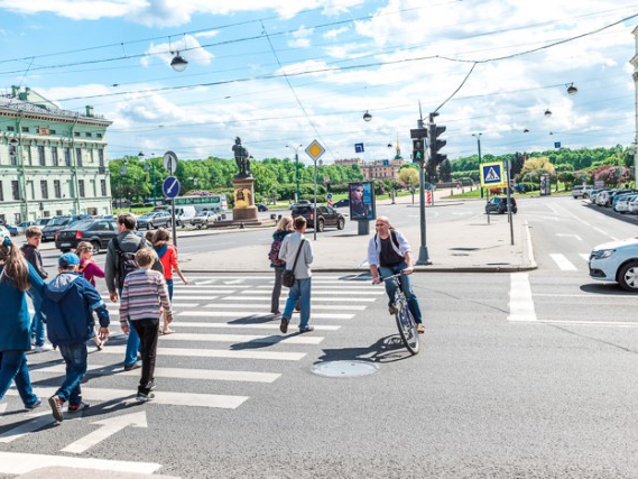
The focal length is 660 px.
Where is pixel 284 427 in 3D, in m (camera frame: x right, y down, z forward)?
(-0.31, 1.67, 5.83)

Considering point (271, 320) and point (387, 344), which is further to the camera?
point (271, 320)

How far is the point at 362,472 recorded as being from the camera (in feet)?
15.9

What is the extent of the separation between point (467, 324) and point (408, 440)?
16.1 ft

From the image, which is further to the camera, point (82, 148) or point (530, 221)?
point (82, 148)

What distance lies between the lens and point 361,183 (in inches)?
1282

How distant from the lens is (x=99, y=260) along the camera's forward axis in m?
24.3

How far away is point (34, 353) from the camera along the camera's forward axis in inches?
365

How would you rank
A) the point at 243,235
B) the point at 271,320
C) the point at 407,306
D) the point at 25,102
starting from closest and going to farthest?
1. the point at 407,306
2. the point at 271,320
3. the point at 243,235
4. the point at 25,102

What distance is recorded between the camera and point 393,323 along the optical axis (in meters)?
10.3

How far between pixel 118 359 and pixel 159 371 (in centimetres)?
110

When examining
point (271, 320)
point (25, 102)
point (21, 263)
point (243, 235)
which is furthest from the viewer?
point (25, 102)

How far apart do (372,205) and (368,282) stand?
58.0ft

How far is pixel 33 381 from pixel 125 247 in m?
2.16

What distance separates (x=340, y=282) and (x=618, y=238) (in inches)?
642

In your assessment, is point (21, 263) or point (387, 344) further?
point (387, 344)

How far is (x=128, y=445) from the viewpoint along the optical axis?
18.3 feet

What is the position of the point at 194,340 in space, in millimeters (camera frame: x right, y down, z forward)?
(-1825, 1480, 9657)

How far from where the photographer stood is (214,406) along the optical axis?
6.53 metres

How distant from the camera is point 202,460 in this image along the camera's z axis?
5.19 meters

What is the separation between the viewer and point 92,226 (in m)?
28.2

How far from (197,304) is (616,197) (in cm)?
4460

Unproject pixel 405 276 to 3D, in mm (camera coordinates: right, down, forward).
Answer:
(1176, 504, 8923)
